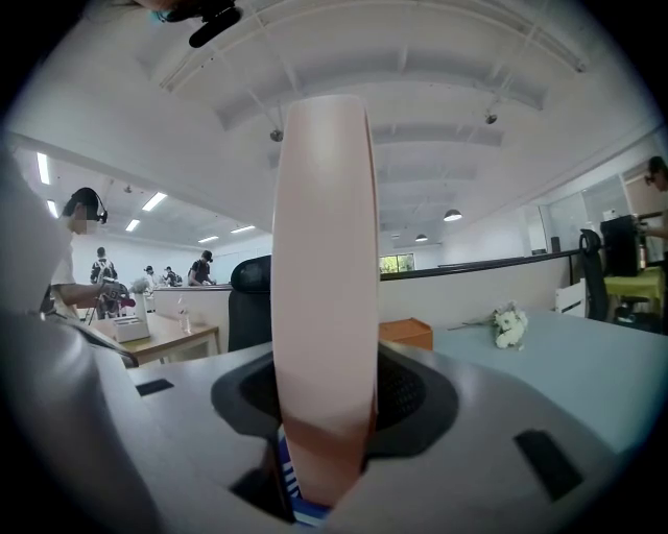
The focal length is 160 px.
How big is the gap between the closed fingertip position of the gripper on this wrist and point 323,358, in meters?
0.042

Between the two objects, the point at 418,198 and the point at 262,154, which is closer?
the point at 262,154

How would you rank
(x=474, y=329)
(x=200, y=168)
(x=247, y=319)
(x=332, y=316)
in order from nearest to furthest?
(x=332, y=316) → (x=474, y=329) → (x=247, y=319) → (x=200, y=168)

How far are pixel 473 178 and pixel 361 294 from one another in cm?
542.7

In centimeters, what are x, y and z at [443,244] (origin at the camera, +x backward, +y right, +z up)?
(-520.0, 403.0, 70.5)

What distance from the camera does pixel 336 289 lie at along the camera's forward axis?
6.9cm

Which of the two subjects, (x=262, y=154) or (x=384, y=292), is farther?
(x=262, y=154)

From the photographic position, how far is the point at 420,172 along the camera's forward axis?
3.401 meters

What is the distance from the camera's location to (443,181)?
11.665 feet

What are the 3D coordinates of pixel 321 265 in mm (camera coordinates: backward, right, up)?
(-70, -6, -1)

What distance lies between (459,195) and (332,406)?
5853 mm

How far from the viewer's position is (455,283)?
23.60 inches

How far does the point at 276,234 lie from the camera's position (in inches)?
2.79

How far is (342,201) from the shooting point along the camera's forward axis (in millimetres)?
72

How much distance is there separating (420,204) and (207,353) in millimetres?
5875

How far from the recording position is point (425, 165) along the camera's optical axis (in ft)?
10.320

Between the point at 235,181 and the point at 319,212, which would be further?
the point at 235,181

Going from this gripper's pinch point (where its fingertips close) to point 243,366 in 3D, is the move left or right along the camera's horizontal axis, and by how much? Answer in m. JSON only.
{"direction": "left", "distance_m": 0.032}

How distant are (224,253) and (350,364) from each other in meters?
6.594

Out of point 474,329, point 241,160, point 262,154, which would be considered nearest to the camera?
point 474,329

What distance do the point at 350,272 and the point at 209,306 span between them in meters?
1.165

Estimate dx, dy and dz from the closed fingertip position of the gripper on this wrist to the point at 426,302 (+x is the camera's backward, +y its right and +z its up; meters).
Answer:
(-0.517, 0.406, -0.120)

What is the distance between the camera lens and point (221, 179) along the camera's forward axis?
2.119m

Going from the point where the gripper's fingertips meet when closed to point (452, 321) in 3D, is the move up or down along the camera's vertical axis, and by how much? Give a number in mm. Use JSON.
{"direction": "down", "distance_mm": 210}

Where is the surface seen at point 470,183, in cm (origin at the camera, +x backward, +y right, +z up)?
(-334.3, 380.5, 227.0)

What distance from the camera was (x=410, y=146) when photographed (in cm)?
270.4

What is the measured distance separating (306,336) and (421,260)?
239.48 inches
